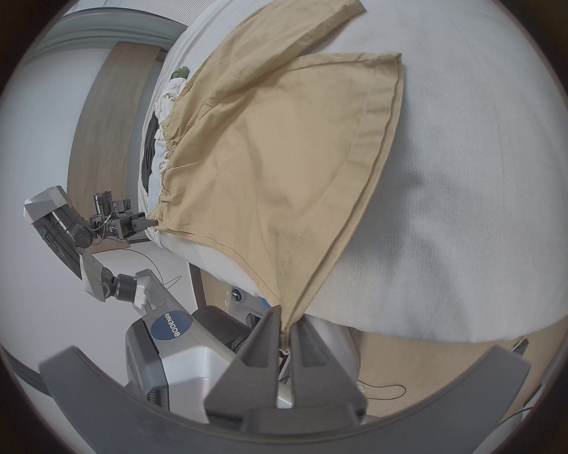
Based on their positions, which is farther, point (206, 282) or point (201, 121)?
point (206, 282)

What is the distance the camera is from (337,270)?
5.49 inches

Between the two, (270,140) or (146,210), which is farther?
(146,210)

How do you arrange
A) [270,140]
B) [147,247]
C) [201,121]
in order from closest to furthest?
[270,140] < [201,121] < [147,247]

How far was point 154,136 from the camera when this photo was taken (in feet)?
1.261

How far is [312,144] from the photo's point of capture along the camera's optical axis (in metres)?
0.130

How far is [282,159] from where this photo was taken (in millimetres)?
146

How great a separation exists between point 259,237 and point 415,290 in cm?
16.6

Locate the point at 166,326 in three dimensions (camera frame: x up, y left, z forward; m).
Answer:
(-0.161, 0.191, 0.184)

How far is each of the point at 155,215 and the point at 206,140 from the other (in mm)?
234

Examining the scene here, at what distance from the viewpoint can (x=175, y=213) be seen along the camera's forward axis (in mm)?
267

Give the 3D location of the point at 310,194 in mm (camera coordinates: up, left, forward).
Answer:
(28, -23, 129)

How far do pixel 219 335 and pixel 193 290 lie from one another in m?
1.095

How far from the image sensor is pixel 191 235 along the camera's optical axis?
0.257 m

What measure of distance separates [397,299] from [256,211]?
17.1 cm

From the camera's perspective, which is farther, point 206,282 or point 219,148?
point 206,282

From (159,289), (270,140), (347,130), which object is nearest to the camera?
(347,130)

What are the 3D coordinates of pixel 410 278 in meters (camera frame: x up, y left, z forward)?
(-0.043, -0.107, 0.103)

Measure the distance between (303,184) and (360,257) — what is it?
0.272 feet

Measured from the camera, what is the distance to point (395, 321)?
4.45 inches

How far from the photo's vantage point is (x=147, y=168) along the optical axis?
42.6 centimetres

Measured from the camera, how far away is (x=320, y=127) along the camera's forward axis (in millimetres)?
124
